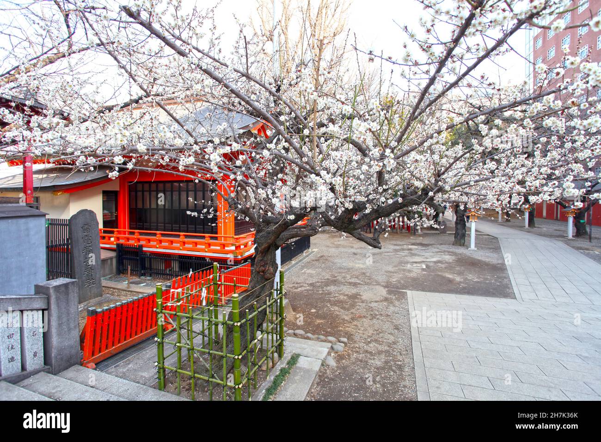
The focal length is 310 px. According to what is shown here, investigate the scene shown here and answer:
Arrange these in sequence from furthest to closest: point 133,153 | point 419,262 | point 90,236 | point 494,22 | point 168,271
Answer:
point 419,262
point 168,271
point 90,236
point 133,153
point 494,22

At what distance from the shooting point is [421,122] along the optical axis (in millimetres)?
6738

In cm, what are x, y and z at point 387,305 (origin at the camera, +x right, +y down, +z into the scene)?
(250, 243, 902)

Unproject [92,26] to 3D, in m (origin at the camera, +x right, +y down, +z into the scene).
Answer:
(-2.65, -2.48, 3.98)

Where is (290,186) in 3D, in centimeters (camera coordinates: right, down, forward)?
(-18, -64, 579)

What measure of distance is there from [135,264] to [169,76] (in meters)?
8.22

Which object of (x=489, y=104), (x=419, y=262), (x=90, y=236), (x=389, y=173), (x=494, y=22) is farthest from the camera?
(x=419, y=262)

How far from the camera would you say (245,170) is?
4906mm

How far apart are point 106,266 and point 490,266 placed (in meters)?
15.7

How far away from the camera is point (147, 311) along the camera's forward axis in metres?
6.47

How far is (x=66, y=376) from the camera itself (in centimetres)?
458

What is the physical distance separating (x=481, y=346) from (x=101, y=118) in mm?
8225

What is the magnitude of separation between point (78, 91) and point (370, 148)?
6.08 meters

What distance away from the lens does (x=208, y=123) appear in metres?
8.30

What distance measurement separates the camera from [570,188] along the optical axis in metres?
4.33

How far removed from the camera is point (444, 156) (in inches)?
326

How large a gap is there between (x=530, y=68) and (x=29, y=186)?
1203 cm

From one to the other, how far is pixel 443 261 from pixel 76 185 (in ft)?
51.2

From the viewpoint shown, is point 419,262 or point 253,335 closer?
point 253,335

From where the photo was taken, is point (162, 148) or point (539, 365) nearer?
point (162, 148)

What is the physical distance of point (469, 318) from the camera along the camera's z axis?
25.8 feet

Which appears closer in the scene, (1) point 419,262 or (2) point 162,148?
(2) point 162,148
